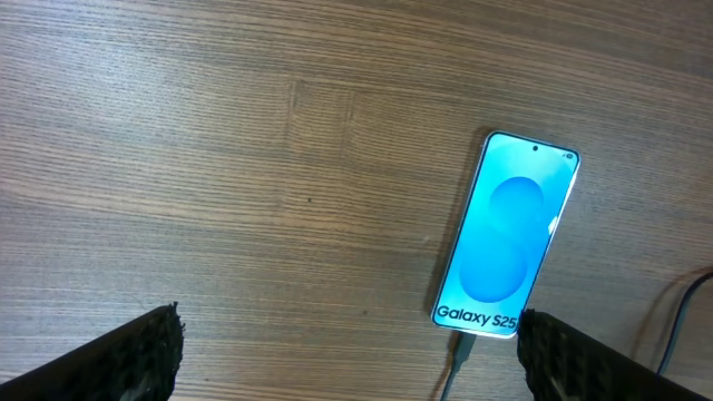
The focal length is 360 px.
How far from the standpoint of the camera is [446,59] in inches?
9.05

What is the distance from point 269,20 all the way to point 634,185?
0.280m

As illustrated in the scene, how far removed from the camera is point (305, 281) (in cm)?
25.3

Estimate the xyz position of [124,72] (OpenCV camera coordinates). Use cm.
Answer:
(-13.8, -7.6, 21.1)

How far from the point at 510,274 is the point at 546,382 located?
187mm

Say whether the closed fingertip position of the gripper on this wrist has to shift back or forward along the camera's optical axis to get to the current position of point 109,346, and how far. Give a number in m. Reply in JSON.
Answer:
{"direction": "back", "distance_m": 0.025}

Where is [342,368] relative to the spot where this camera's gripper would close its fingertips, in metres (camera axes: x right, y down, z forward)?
(-0.010, 0.092, 0.177)

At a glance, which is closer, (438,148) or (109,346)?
(109,346)

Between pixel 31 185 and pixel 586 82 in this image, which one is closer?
pixel 31 185

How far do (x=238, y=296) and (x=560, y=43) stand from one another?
10.84 inches

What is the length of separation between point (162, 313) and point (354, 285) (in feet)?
0.588

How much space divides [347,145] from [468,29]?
0.348 feet

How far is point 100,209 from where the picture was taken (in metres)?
0.227

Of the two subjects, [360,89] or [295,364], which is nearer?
[360,89]

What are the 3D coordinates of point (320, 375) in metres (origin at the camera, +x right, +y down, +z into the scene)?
(-0.028, 0.131, 0.272)

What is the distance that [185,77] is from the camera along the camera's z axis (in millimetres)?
216

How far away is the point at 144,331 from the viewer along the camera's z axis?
0.080 metres

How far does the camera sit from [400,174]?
24.3 centimetres

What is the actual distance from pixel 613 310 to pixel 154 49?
1.243 feet

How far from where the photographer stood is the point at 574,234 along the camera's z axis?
26.8cm

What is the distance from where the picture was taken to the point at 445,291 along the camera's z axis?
259 mm

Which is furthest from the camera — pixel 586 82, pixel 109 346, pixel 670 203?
pixel 670 203

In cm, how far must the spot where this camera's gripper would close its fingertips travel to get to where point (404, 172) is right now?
16.1

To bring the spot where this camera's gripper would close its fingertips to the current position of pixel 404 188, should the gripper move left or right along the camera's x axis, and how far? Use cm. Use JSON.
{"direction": "right", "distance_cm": 3.3}

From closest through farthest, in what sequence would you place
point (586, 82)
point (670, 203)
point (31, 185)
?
point (31, 185) < point (586, 82) < point (670, 203)

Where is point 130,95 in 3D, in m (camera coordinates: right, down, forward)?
(-0.136, -0.064, 0.214)

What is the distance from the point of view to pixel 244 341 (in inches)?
10.16
